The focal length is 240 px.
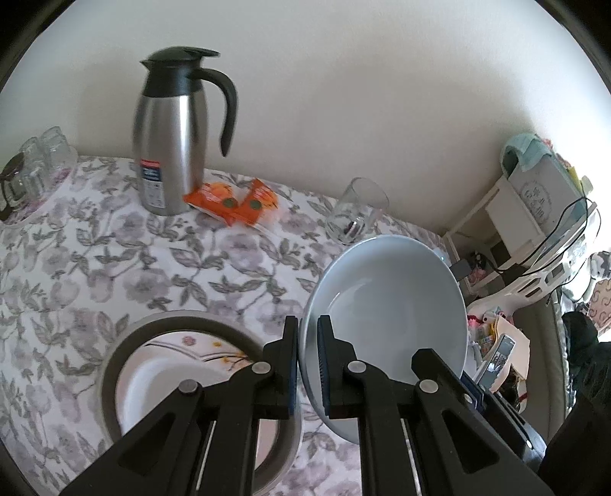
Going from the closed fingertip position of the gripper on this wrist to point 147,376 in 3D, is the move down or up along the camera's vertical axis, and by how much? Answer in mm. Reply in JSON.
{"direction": "down", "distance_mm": 91}

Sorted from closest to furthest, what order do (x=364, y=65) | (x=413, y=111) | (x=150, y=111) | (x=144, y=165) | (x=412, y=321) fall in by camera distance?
(x=412, y=321) < (x=150, y=111) < (x=144, y=165) < (x=364, y=65) < (x=413, y=111)

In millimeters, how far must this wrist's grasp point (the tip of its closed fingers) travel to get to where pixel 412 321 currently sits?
73

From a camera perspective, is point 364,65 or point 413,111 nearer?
point 364,65

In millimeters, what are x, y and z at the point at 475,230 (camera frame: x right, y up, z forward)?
(607, 113, 665)

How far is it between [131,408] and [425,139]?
2.231ft

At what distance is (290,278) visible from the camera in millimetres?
375

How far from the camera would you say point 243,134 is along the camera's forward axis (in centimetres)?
41.5

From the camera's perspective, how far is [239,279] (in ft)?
1.129

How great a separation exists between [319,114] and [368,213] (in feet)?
0.716

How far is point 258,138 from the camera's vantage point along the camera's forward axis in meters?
0.425

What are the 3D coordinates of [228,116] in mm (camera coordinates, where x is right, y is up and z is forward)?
(-100, 192, 254)

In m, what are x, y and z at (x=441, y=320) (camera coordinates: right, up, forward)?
(0.090, -0.038, 0.132)

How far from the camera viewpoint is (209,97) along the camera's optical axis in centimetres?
33.2

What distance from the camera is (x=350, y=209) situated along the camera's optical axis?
39.1cm

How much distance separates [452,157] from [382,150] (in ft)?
0.638

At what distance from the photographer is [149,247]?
1.016 feet

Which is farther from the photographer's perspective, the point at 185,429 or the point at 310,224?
the point at 310,224

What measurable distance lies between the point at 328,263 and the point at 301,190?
18.9 cm

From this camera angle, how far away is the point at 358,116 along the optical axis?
1.276 ft

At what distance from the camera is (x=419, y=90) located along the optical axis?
0.326 metres

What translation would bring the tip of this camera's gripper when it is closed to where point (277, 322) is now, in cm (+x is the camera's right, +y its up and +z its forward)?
(-3.9, -5.2, 20.0)

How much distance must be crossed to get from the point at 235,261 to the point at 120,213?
9.56 inches

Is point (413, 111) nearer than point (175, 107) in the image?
No

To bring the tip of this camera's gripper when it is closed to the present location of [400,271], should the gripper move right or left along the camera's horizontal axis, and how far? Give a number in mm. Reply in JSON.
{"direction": "right", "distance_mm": 58}

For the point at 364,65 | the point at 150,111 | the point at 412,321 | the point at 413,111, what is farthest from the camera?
the point at 413,111

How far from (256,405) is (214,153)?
504mm
